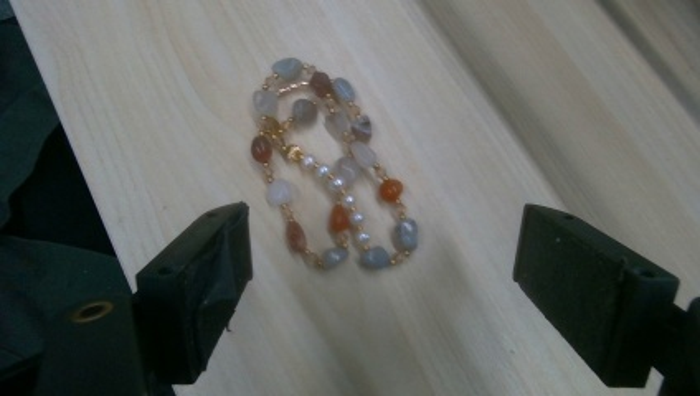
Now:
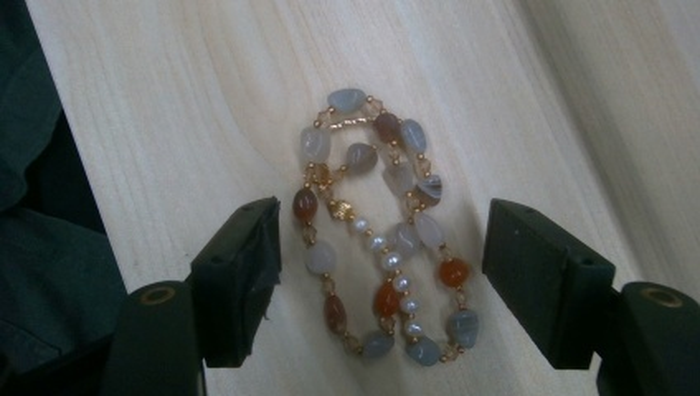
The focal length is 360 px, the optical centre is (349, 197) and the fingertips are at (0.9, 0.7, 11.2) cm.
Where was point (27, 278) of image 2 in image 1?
[10, 298]
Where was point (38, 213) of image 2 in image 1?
[21, 239]
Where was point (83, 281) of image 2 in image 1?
[65, 294]
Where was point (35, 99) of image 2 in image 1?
[19, 134]
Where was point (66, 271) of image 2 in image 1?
[49, 287]
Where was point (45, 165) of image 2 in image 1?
[27, 195]
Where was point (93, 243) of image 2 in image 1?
[76, 259]
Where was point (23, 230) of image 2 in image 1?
[7, 255]
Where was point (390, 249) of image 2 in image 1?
[335, 175]
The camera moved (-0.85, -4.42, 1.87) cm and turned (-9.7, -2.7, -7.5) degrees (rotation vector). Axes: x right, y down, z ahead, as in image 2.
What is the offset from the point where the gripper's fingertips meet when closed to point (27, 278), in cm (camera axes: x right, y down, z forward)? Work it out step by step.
Same point in image 1: (10, 298)
Lens distortion: small
Corrected for the turn = (10, 298) rotated by (9.7, 2.7, 7.5) degrees = (42, 191)
Shift in y = 191 - 278 = -87 px
Pixels from centre = 191 - 197 = -6 px
Depth = (focal length × move down - pixels from centre × move ahead) / shift = (360 × (-4.42) - (-6) × 1.87) / (-87) = (-1591.2 - (-11.22)) / (-87) = -1579.98 / (-87) = 18.2 cm
Right of the camera = (x - centre x) × depth / focal length = (27 - 349) × 18.2 / 360 = -16.3 cm
Down from the camera = (y - centre y) × depth / focal length = (278 - 197) × 18.2 / 360 = 4.1 cm
From the fingertips = (right, down, depth) - fingertips = (-16.3, 4.1, 18.2) - (0.9, 0.7, 11.2) = (-17.2, 3.4, 7.0) cm
Is that point where the fingertips would close? no
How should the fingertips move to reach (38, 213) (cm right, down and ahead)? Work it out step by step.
Same point in image 1: (21, 239)
Lens distortion: small
Corrected for the turn = (21, 239) rotated by (9.7, 2.7, 7.5) degrees = (51, 137)
Shift in y = 137 - 213 = -76 px
Pixels from centre = 137 - 197 = -60 px
Depth = (focal length × move down - pixels from centre × move ahead) / shift = (360 × (-4.42) - (-60) × 1.87) / (-76) = (-1591.2 - (-112.2)) / (-76) = -1479 / (-76) = 19.5 cm
Right of the camera ≈ -17.0 cm
Down from the camera ≈ 0.9 cm
From the fingertips = (right, down, depth) - fingertips = (-17.0, 0.9, 19.5) - (0.9, 0.7, 11.2) = (-17.9, 0.2, 8.3) cm
Is that point where the fingertips would close? no
